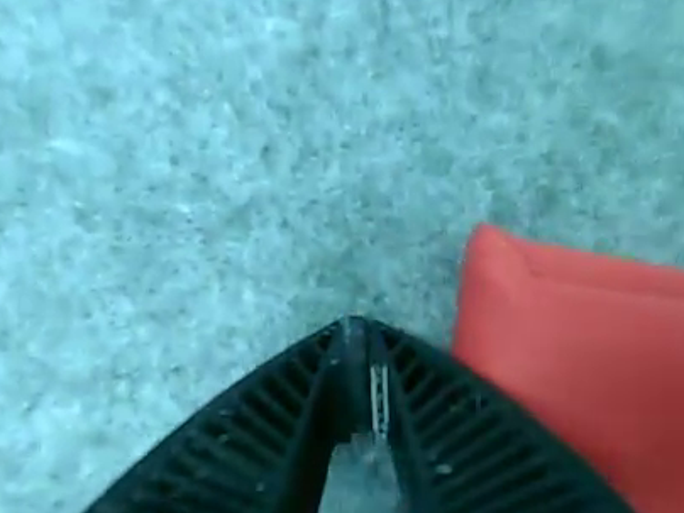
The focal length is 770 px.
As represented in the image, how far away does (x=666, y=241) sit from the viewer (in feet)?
0.402

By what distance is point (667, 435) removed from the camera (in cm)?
12.1

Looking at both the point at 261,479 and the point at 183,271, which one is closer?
the point at 261,479

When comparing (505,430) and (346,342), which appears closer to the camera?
(505,430)

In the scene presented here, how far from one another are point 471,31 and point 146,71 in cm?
4.9

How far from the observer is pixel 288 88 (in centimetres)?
11.4

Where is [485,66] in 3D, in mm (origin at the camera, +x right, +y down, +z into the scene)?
(22, -29, 117)

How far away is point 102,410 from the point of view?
0.118 meters

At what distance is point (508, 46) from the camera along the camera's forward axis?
0.382 feet

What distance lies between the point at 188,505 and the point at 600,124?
81mm

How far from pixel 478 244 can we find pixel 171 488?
0.056 meters

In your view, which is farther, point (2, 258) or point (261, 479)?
point (2, 258)

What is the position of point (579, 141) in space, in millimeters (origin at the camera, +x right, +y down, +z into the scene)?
(38, -18, 119)

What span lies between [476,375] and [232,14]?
0.063m

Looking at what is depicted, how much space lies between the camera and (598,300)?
0.117m

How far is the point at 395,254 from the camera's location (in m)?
0.119

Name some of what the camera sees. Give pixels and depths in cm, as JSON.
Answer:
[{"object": "table", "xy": [217, 73], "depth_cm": 11.3}]

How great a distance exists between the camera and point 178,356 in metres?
0.118
